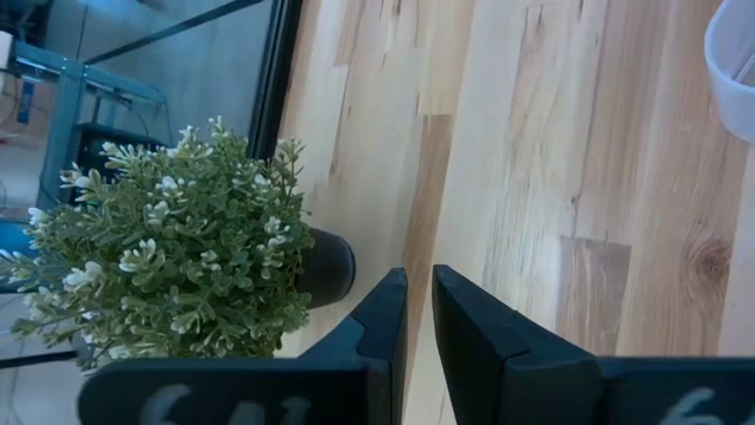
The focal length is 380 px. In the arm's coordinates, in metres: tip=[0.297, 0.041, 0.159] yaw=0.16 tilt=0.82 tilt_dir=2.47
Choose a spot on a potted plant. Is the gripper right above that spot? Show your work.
Potted plant: at (171, 273)
Spot straight below the gripper: (554, 294)
Gap right in the picture ≈ -0.144 m
Gap up in the picture ≈ 0.009 m
Picture right, in the arm's axes = (cos(yaw), sin(yaw)) = (cos(0.16), sin(0.16)) = (0.987, 0.159)
Picture up, in the arm's axes = (-sin(yaw), cos(yaw)) = (-0.159, 0.987)
Move = gap right · picture right + gap up · picture up = -0.144 · (0.987, 0.159) + 0.009 · (-0.159, 0.987) = (-0.144, -0.014) m
New position = tip + move = (0.297, 0.041) + (-0.144, -0.014) = (0.153, 0.027) m
Length of the move = √((-0.144)² + (-0.014)²) = 0.145 m
Lined up (within 0.02 m)? 0.145 ≥ 0.02, so no
